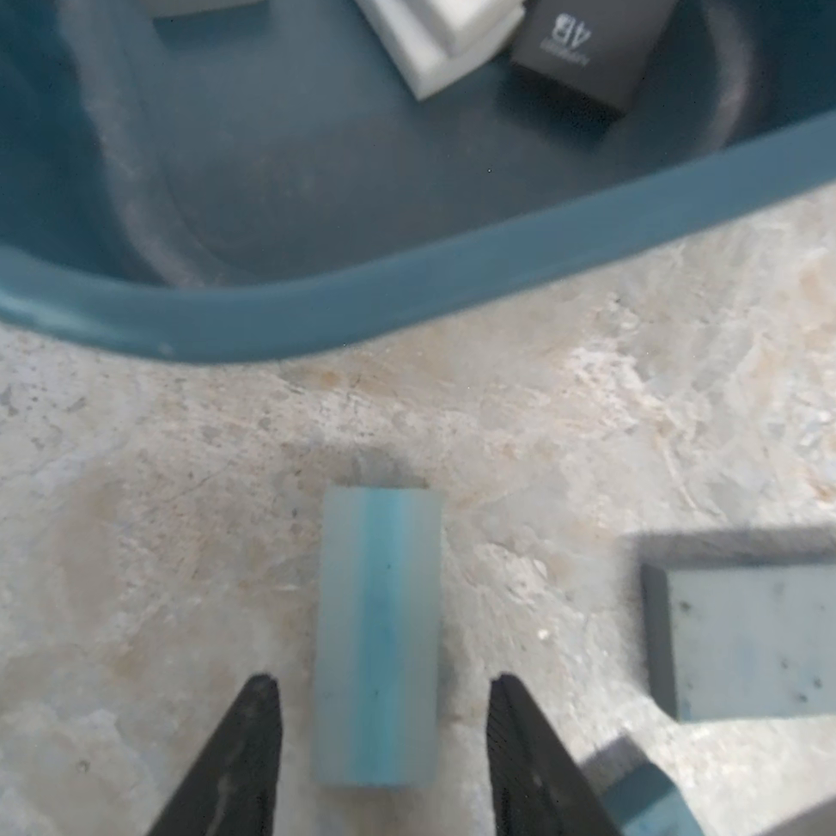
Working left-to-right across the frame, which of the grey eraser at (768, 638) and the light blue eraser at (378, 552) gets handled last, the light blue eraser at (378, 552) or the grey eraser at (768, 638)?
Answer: the grey eraser
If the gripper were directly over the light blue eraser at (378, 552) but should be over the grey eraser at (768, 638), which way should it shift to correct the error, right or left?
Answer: right
